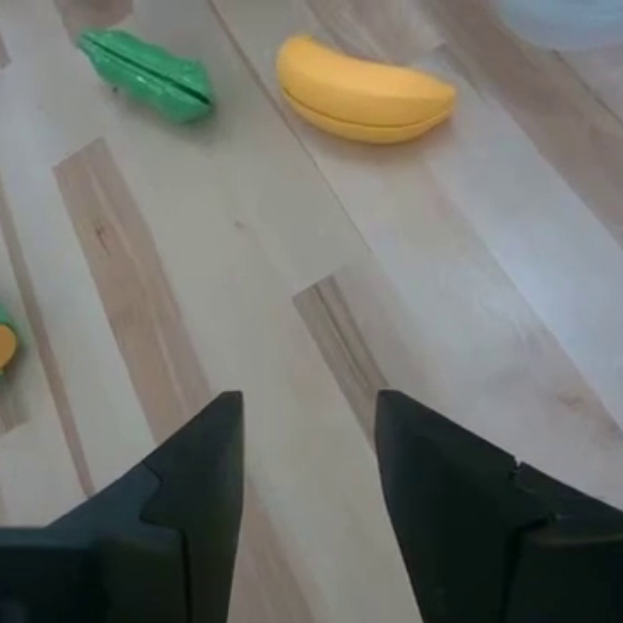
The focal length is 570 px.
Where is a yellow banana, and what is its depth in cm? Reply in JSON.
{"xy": [372, 102], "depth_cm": 25.6}
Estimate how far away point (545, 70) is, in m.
0.267
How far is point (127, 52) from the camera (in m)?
0.310
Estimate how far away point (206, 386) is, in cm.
27.3
